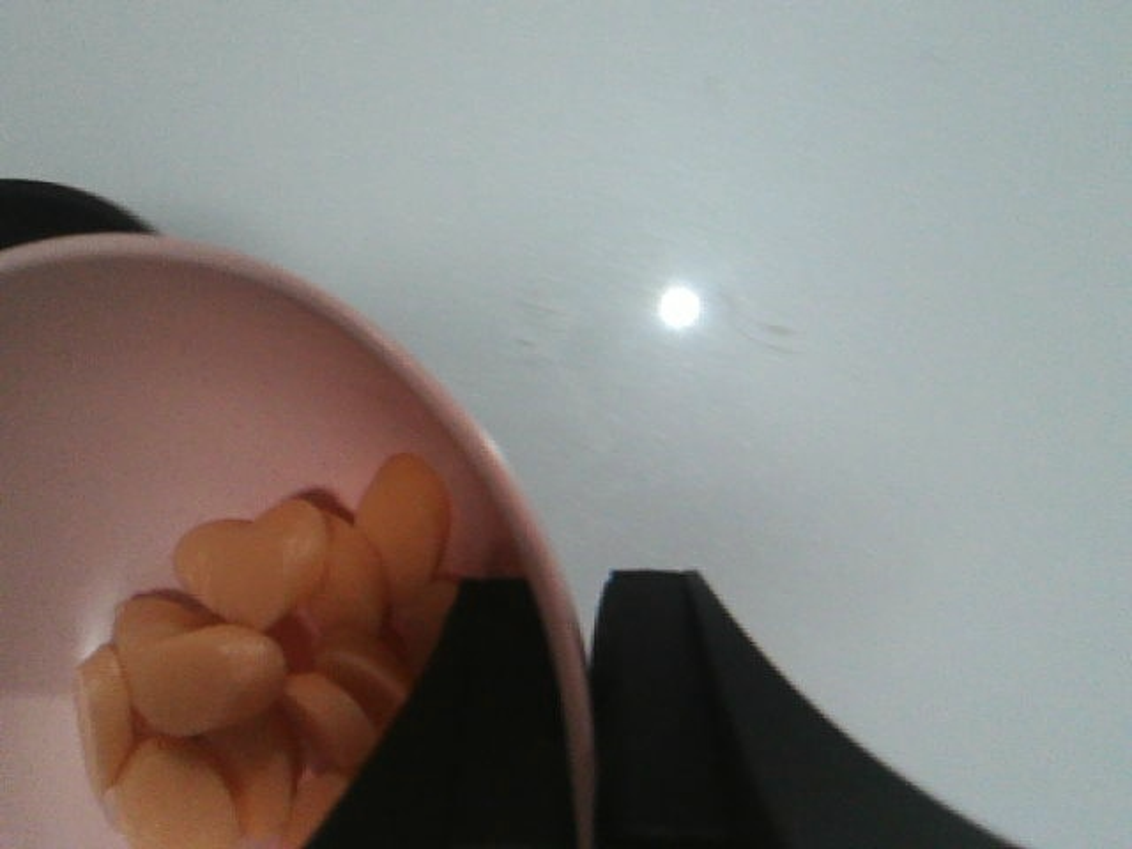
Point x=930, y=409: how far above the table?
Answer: Approximately 0.0 centimetres.
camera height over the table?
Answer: Approximately 28.4 centimetres.
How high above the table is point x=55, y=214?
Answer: Approximately 7.6 centimetres.
